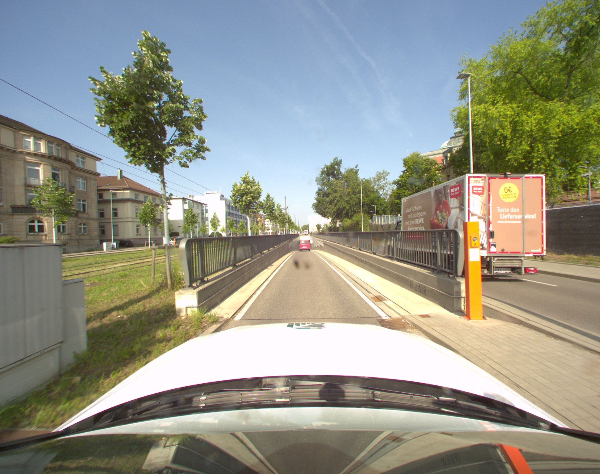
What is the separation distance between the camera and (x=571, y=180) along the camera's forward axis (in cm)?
2006

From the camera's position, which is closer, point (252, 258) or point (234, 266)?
point (234, 266)

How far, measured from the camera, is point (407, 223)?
9.60 metres

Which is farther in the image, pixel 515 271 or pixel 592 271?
pixel 592 271

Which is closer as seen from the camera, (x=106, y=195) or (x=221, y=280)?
(x=221, y=280)

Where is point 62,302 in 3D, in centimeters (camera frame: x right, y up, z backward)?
(-254, -69, -250)

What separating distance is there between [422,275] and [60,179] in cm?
4849

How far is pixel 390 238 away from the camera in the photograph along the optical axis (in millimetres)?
8001

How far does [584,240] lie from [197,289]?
47.5 feet

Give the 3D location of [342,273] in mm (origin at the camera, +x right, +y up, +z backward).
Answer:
(1792, -1514, -9551)

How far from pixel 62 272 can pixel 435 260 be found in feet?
20.9

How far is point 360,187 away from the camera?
56863 millimetres

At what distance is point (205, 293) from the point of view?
188 inches

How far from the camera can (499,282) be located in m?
6.23

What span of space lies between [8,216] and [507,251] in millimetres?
48034

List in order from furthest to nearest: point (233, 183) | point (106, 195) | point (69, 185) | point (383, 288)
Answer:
point (106, 195) > point (69, 185) > point (233, 183) > point (383, 288)

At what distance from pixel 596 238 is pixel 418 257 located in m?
8.89

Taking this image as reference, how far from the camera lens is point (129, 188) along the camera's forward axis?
4869 cm

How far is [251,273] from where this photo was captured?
8.94 m

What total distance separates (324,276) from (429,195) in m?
4.78

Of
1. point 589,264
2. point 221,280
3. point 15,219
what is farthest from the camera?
point 15,219

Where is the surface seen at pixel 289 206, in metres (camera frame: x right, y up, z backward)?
(-2.40, 6.76, -52.35)

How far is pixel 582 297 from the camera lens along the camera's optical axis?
15.6ft
